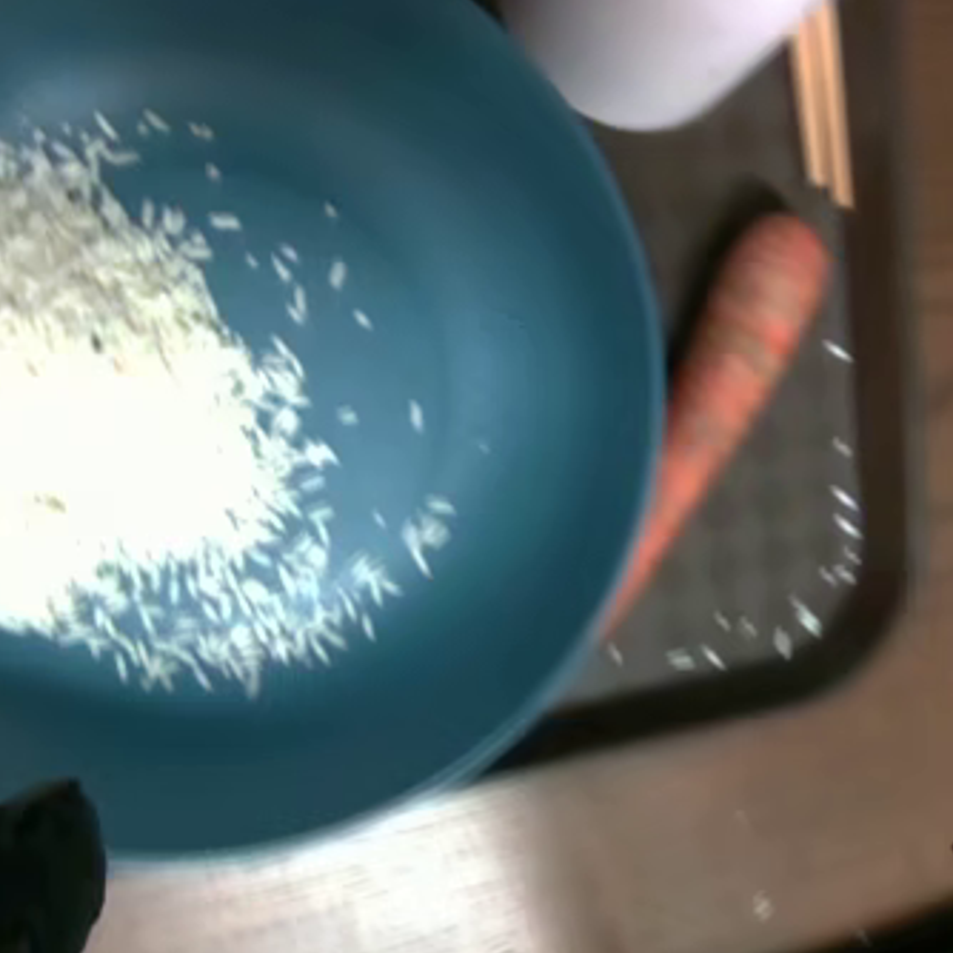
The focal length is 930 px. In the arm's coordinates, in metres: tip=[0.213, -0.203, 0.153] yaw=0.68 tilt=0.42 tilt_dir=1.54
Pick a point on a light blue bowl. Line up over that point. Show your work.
Light blue bowl: pixel (369, 98)
Going straight down, the gripper lands at: (360, 550)
Offset right in the image ≈ 0.003 m
Offset up in the image ≈ 0.110 m
Image right, in the arm's axes = (cos(yaw), sin(yaw)) = (cos(0.68), sin(0.68)) = (0.778, 0.629)
Image up, in the arm's axes = (-sin(yaw), cos(yaw)) = (-0.629, 0.778)
Move = offset right × image right + offset up × image up = 0.003 × (0.778, 0.629) + 0.110 × (-0.629, 0.778) = (-0.067, 0.087) m
Goal = tip + move = (0.213, -0.203) + (-0.067, 0.087) = (0.146, -0.116) m
Distance to move = √((-0.067)² + 0.087²) = 0.110 m
Lined up to begin with (within 0.02 m)? 0.110 ≥ 0.02, so no
